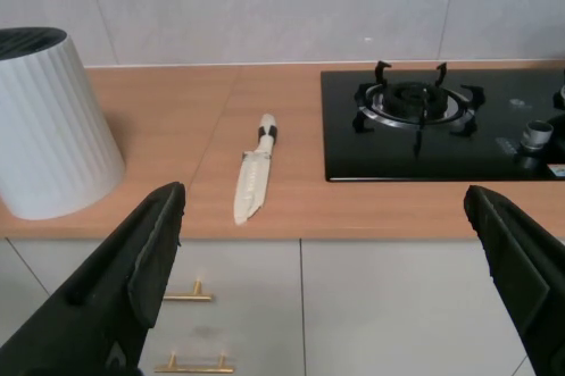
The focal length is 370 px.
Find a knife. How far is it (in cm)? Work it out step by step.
Location: (255, 170)
Opposite edges: (240, 166), (268, 172)
Span in pixels = √((268 − 240)² + (172 − 166)²) = 29 px
Physical span ≈ 4.3 cm
Distance = focal length × physical span ÷ span in pixels = 370 × 4.3 ÷ 29 = 54.9 cm
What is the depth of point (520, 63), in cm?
88.1
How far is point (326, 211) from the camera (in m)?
0.479
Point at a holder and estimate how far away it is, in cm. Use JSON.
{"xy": [31, 119], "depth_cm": 40.7}
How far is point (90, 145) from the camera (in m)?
0.477
